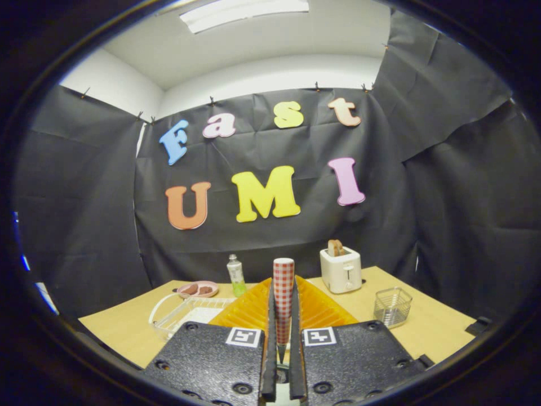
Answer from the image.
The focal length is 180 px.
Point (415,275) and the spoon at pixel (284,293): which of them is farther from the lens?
Point (415,275).
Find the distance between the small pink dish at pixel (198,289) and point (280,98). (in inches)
58.1 inches.
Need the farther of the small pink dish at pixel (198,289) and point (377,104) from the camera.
Point (377,104).
